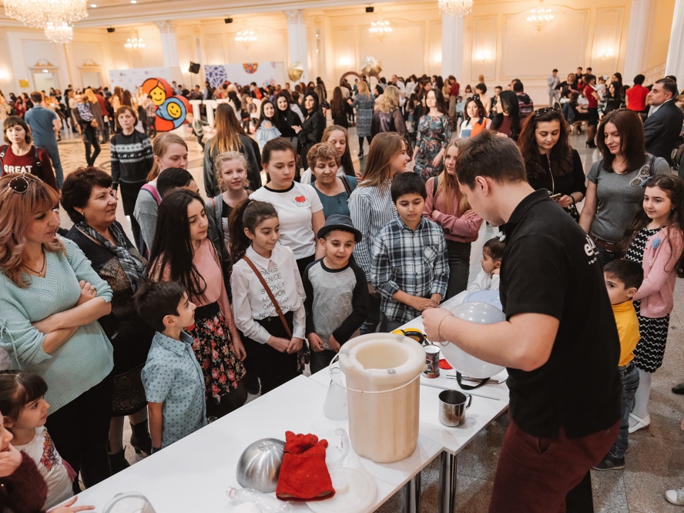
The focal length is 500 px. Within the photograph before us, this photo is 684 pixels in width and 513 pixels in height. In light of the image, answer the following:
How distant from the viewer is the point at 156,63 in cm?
2404

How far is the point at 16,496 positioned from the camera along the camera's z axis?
1407 millimetres

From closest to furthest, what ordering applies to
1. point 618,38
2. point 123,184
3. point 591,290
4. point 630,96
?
point 591,290 < point 123,184 < point 630,96 < point 618,38

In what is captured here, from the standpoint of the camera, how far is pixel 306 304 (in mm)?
2783

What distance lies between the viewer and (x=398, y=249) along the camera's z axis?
2.75 meters

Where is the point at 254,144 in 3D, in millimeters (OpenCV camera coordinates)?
(-881, -1129, 5061)

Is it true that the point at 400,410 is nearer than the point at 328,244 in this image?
Yes

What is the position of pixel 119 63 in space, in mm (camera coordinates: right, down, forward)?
(-11095, -9599, 24927)

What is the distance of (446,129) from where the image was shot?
584 centimetres

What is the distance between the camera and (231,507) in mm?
1467

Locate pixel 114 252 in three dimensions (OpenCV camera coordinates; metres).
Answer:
(-1.04, -0.02, 2.30)

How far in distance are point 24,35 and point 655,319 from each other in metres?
25.4

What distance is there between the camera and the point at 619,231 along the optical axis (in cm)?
318

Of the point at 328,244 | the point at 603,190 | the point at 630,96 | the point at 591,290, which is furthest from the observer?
the point at 630,96

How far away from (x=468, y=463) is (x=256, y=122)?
8.67 m

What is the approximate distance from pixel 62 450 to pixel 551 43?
780 inches

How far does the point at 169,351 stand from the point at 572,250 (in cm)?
153

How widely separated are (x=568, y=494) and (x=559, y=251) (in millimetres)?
1096

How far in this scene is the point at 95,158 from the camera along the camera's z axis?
11.4 m

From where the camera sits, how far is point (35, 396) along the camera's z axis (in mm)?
1595

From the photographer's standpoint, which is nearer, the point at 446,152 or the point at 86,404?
the point at 86,404

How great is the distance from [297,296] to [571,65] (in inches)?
732

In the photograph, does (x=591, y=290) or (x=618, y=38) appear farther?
(x=618, y=38)
